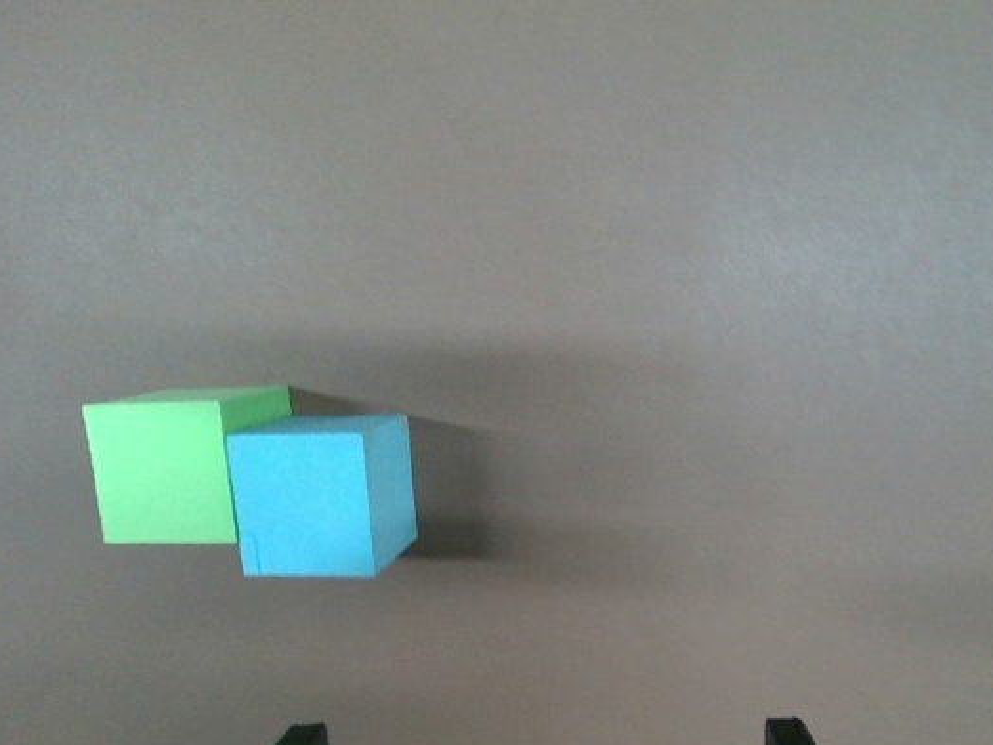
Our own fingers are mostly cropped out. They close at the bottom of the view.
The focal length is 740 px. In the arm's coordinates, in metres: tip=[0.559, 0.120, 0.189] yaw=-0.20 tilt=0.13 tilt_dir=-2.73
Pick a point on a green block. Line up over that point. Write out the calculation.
Green block: pixel (159, 453)
Where the gripper would land: (614, 511)
Offset right in the image ≈ -0.180 m
Offset up in the image ≈ 0.038 m
Image right, in the arm's axes = (cos(yaw), sin(yaw)) = (cos(-0.20), sin(-0.20)) = (0.980, -0.199)
Image up, in the arm's axes = (-sin(yaw), cos(yaw)) = (0.199, 0.980)
Move = offset right · image right + offset up · image up = -0.180 · (0.980, -0.199) + 0.038 · (0.199, 0.980) = (-0.169, 0.073) m
Goal = tip + move = (0.559, 0.120) + (-0.169, 0.073) = (0.390, 0.193) m
Length of the move = √((-0.169)² + 0.073²) = 0.184 m
Lined up before moving (within 0.02 m)? 0.184 ≥ 0.02, so no
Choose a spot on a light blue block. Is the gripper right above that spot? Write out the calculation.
Light blue block: pixel (323, 495)
Where the gripper would land: (614, 511)
Offset right in the image ≈ -0.112 m
Offset up in the image ≈ 0.021 m
Image right, in the arm's axes = (cos(yaw), sin(yaw)) = (cos(-0.20), sin(-0.20)) = (0.980, -0.199)
Image up, in the arm's axes = (-sin(yaw), cos(yaw)) = (0.199, 0.980)
Move = offset right · image right + offset up · image up = -0.112 · (0.980, -0.199) + 0.021 · (0.199, 0.980) = (-0.106, 0.043) m
Goal = tip + move = (0.559, 0.120) + (-0.106, 0.043) = (0.453, 0.163) m
Length of the move = √((-0.106)² + 0.043²) = 0.114 m
Lined up (within 0.02 m)? 0.114 ≥ 0.02, so no
